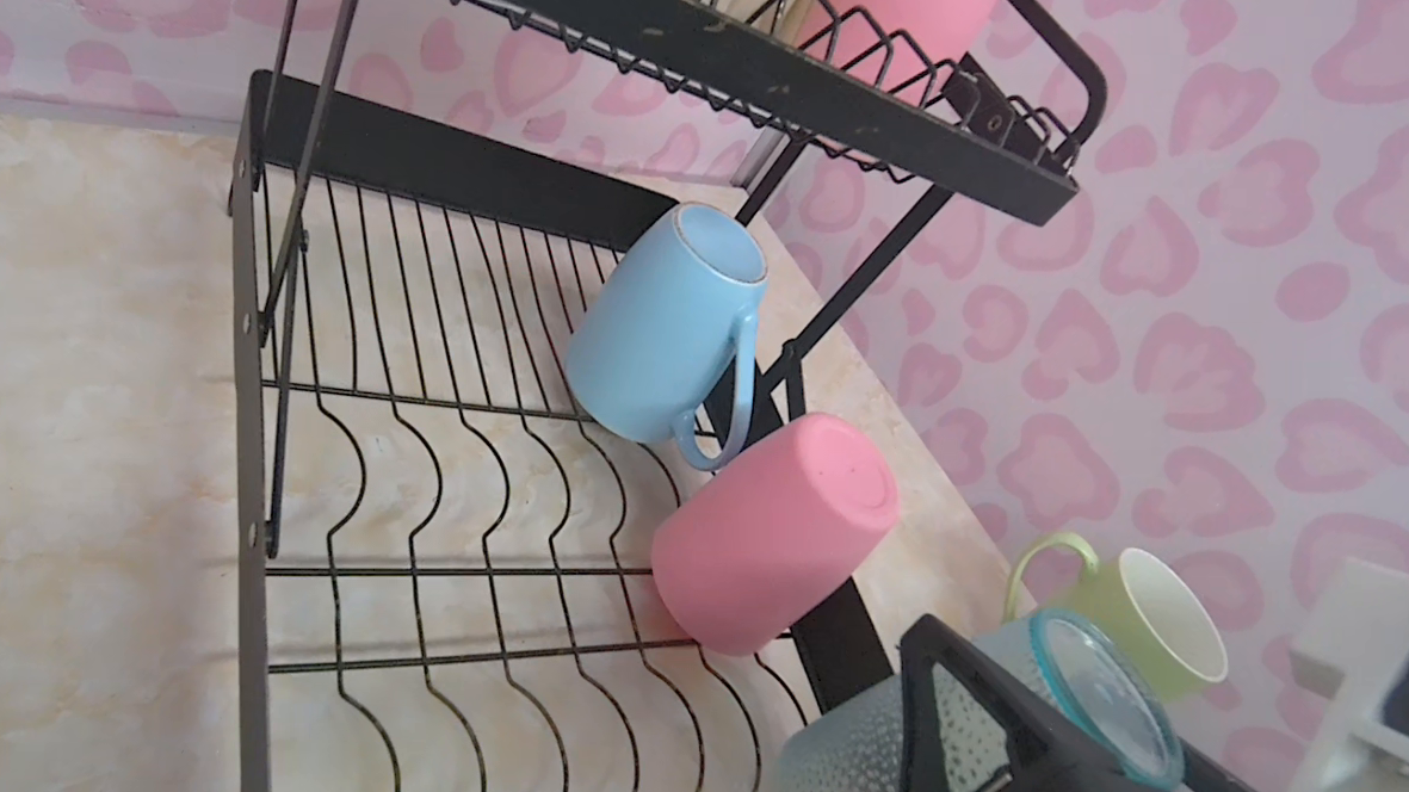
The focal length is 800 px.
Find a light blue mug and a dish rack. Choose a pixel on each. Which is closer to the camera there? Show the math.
Light blue mug: pixel (668, 323), depth ≈ 40.4 cm
Dish rack: pixel (510, 766), depth ≈ 32.1 cm
Compare the depths: 32.1 < 40.4
Closer: dish rack
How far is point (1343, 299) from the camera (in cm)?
51.2
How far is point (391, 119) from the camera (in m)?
0.44
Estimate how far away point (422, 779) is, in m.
0.30
